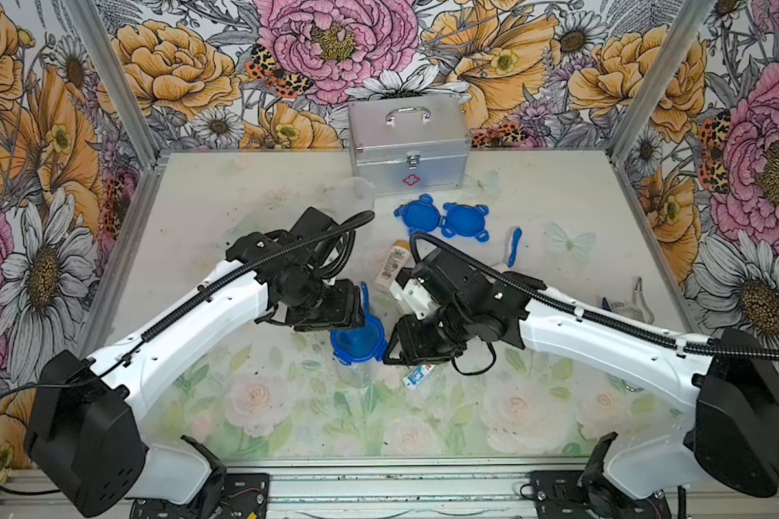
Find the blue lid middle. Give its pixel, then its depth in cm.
(460, 219), 110.1 cm
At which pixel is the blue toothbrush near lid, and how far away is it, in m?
(516, 235), 1.074 m
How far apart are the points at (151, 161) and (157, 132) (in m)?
0.09
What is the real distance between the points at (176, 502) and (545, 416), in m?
0.59
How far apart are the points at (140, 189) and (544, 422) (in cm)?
103.2
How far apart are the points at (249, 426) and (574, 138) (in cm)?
100.6
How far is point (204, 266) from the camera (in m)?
1.02
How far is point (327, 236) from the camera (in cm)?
66.1
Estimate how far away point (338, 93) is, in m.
1.14
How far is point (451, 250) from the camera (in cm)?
61.0
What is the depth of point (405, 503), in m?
0.76
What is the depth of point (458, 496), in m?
0.77
